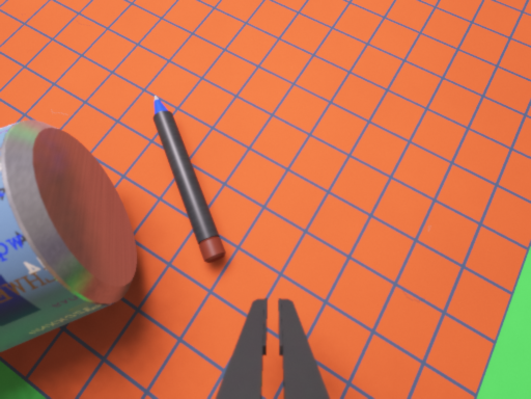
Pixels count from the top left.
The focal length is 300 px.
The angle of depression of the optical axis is 73°.
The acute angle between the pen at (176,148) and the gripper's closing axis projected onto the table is 66°.
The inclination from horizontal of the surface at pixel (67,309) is 73°.
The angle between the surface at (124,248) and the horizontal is 90°.
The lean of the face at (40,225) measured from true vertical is 39°.
